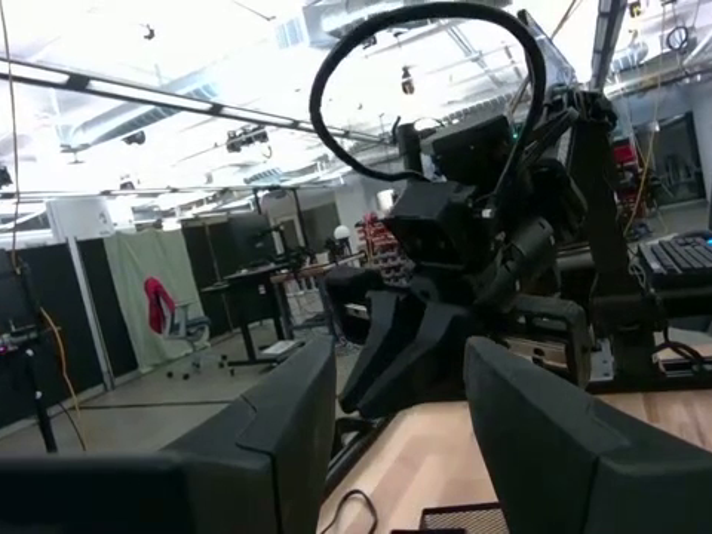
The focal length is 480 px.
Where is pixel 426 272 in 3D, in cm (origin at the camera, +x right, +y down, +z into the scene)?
(4.6, 0.3, 31.1)

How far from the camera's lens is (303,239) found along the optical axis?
16.704 feet

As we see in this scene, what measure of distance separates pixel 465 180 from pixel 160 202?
565.6 centimetres

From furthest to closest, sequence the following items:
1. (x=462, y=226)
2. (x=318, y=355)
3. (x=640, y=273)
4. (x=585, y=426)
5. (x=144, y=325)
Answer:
(x=144, y=325) > (x=640, y=273) > (x=462, y=226) > (x=318, y=355) > (x=585, y=426)

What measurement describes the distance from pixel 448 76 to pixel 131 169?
3.678m

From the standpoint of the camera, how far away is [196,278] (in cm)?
520.7

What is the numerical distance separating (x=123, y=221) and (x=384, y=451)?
17.400 feet

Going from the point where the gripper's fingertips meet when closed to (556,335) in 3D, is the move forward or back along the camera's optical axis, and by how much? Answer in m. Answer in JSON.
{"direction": "forward", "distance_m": 0.145}

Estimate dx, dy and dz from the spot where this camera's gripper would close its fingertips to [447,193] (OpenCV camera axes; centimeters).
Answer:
(4.4, -6.4, 17.7)

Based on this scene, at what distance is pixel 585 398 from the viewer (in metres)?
0.074

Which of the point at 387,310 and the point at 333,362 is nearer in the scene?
the point at 333,362

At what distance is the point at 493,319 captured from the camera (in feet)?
0.936

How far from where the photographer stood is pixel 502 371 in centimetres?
8.6

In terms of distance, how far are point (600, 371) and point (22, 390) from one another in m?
4.062

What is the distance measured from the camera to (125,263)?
503.7 cm

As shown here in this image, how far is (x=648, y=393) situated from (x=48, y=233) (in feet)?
18.137

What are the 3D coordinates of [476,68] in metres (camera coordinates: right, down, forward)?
(1.321, -2.162, 5.237)

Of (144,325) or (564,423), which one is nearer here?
(564,423)

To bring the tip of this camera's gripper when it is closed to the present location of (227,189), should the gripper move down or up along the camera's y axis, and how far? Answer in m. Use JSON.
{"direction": "up", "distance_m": 0.931}

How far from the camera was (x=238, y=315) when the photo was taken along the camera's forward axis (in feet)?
15.569

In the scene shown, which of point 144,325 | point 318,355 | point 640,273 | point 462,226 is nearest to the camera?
point 318,355

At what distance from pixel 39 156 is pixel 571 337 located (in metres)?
5.854

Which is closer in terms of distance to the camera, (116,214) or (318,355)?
(318,355)

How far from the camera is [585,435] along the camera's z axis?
0.202 ft

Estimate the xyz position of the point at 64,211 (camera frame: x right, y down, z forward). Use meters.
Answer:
(-3.018, -0.576, 4.950)

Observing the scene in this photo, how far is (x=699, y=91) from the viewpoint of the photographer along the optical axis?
464.4 cm

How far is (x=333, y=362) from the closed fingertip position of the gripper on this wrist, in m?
0.019
